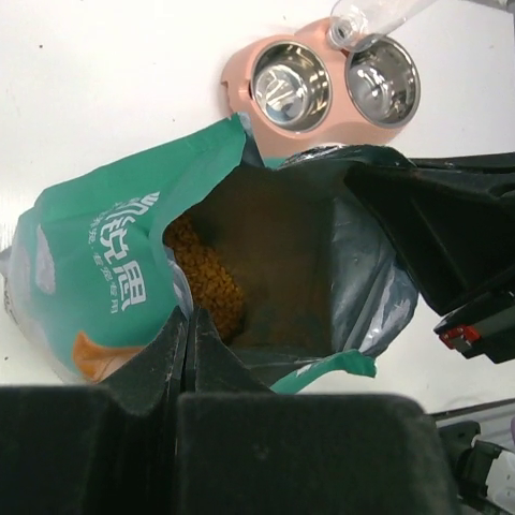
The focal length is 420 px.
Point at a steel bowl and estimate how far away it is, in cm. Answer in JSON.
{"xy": [290, 77], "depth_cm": 56.8}
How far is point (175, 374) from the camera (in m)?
0.087
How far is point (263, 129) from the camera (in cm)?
53.3
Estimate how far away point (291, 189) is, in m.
0.233
